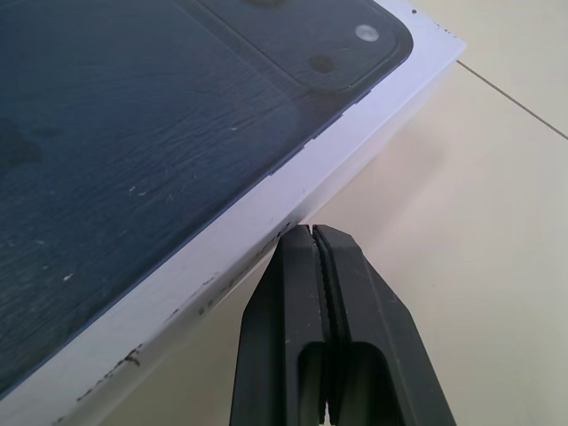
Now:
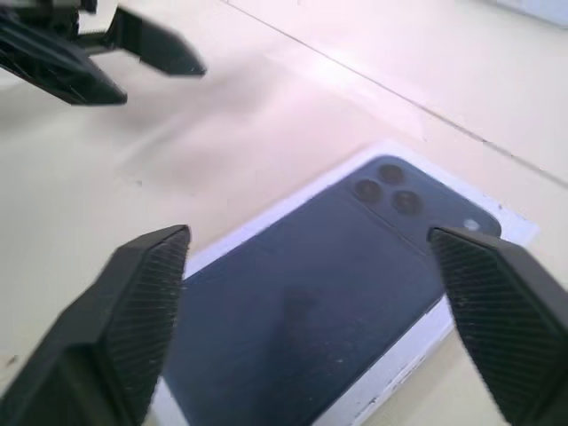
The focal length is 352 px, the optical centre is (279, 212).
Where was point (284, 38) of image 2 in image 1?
out of view
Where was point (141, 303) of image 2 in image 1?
on the gripper
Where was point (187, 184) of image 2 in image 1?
out of view
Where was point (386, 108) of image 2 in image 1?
out of view
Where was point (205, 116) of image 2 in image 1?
out of view
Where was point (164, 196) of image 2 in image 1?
out of view
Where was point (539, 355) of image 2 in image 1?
on the gripper
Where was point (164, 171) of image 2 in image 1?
out of view
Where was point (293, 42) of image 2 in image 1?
out of view
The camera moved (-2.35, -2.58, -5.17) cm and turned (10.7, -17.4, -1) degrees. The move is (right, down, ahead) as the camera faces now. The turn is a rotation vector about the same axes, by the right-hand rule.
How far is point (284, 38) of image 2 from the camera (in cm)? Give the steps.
Match in image 1: out of view, so can't triangulate
Depth: about 34.0 cm
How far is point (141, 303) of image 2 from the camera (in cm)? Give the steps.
Match in image 1: it moves with the camera, so can't triangulate
Depth: about 6.8 cm
